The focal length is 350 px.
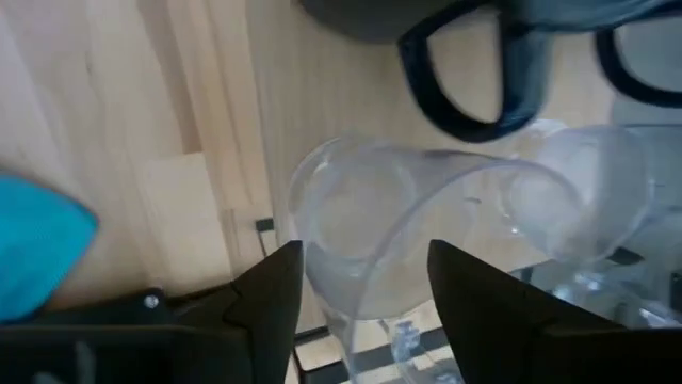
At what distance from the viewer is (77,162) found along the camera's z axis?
242 mm

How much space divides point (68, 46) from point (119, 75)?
0.03 metres

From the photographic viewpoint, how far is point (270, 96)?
13.6 centimetres

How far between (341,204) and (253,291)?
3.60 inches

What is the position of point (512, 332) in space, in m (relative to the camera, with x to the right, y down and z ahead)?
(0.033, 0.026, 0.066)

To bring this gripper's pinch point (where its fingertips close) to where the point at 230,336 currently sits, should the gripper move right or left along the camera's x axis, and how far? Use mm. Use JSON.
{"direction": "left", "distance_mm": 27}

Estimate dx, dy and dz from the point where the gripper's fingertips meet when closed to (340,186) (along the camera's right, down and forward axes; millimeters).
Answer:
(-10, -22, 47)

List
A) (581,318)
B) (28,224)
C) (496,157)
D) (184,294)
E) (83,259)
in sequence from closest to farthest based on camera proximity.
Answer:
1. (581,318)
2. (496,157)
3. (28,224)
4. (83,259)
5. (184,294)

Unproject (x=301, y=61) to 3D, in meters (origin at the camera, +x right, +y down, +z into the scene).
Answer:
(-0.015, -0.052, 0.136)

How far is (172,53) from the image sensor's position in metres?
0.24

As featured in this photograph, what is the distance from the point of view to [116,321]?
0.26 meters

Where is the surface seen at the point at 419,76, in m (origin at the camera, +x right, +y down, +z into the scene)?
(0.027, -0.040, 0.117)

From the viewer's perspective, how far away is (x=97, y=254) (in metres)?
0.26

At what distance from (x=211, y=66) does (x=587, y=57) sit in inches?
9.40

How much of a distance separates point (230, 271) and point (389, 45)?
0.23 m

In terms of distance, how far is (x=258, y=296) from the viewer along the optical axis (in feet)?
0.23

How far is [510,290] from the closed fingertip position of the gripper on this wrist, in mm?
45

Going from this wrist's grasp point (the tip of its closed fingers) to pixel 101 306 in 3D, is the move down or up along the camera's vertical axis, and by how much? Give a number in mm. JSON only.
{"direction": "down", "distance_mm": 66}

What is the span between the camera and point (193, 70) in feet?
0.83

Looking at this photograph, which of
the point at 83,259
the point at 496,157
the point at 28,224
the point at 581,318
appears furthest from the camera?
the point at 83,259

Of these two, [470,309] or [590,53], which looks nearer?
[470,309]

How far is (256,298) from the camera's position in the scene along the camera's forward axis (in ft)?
0.23

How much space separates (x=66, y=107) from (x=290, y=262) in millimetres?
236

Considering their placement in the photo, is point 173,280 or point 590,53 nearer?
point 590,53

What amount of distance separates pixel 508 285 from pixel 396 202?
3.74 inches

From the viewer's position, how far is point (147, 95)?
0.25 m

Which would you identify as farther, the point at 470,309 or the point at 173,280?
the point at 173,280
